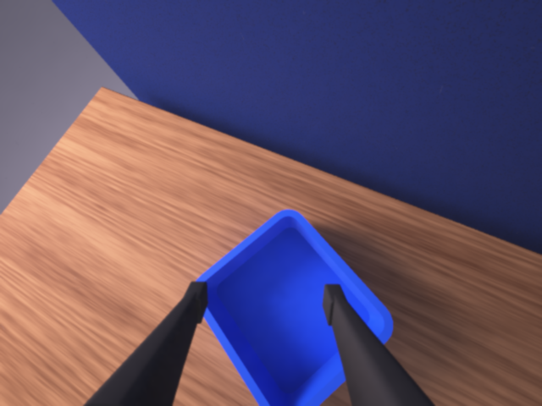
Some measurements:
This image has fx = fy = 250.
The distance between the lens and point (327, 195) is 336 mm.
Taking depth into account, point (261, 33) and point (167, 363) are 267 mm apart.
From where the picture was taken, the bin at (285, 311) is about 295 mm away.
